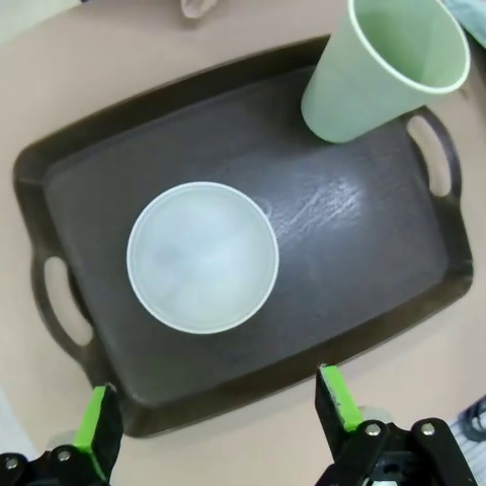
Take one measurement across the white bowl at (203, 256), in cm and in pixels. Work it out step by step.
Actual span ≈ 12.7 cm
Opposite edges: (203, 181), (203, 334)
Span in pixels = 334 - 181 = 153 px
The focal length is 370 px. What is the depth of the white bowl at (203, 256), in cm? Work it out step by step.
Depth = focal length * actual span / span in pixels = 370 * 12.7 / 153 = 30.7 cm
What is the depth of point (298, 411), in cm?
34.9
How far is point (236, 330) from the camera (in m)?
0.335
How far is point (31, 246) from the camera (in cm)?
31.5
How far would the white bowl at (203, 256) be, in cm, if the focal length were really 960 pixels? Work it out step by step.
Depth = focal length * actual span / span in pixels = 960 * 12.7 / 153 = 79.7 cm
